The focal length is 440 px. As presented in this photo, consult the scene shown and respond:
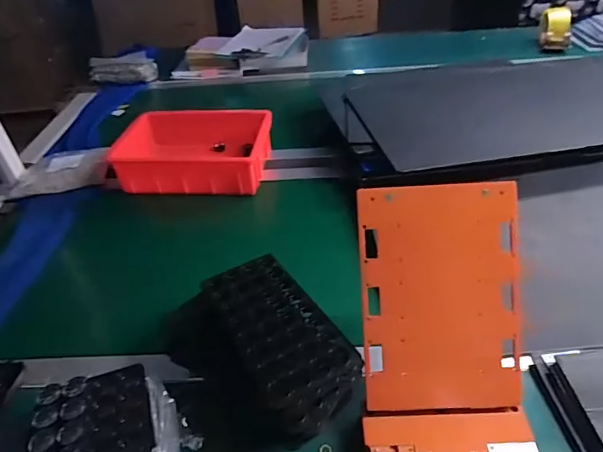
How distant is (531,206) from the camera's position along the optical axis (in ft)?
2.913

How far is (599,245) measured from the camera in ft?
2.558

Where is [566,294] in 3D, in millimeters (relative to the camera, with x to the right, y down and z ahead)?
(483, 125, 805)

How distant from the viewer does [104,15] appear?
2.262 meters

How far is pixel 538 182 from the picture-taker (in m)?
0.893

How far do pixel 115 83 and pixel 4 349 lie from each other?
813 millimetres

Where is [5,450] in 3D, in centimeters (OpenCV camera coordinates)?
(-29.8, 22.6, 44.5)

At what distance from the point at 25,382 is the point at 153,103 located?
859 millimetres

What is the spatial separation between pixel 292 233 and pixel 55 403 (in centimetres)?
54.2

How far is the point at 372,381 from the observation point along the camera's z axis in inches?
18.24

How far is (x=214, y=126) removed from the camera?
3.095 feet

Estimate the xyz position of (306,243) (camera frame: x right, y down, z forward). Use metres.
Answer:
(0.010, 0.034, 0.885)

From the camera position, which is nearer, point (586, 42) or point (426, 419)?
point (426, 419)

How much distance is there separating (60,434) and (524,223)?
2.793ft

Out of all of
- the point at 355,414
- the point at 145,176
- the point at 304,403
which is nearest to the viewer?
the point at 304,403

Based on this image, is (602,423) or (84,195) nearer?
(602,423)

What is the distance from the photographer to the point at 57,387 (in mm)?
422

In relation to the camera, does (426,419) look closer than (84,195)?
Yes

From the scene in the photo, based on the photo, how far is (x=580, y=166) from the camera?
0.843m

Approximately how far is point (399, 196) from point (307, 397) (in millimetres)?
222

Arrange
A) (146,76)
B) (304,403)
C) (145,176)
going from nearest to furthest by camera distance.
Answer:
(304,403) → (145,176) → (146,76)

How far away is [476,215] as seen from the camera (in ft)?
1.461

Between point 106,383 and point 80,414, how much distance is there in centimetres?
4.4
